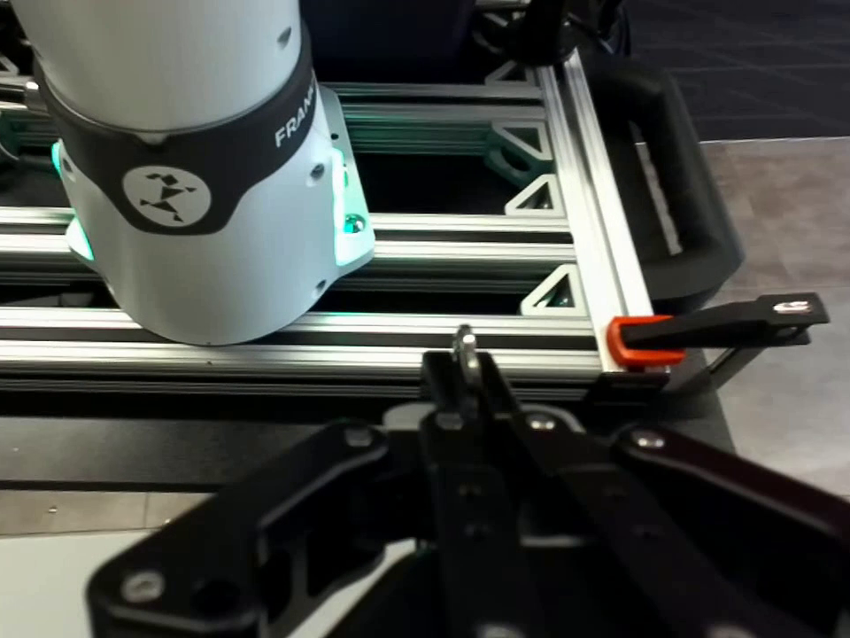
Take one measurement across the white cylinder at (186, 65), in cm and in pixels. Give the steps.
Physical size ≈ 9.7 cm
Edges: (42, 65), (294, 65)
Size in the image = 294 - 42 = 252 px
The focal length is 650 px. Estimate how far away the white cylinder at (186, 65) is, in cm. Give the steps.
Depth = focal length · physical size / size in the image = 650 · 9.7 / 252 = 25.0 cm
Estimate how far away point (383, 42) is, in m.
0.489
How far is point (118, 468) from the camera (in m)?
0.369
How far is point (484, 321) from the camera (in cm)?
37.7
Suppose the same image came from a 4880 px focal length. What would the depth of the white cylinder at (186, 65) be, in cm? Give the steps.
Depth = focal length · physical size / size in the image = 4880 · 9.7 / 252 = 187.8 cm
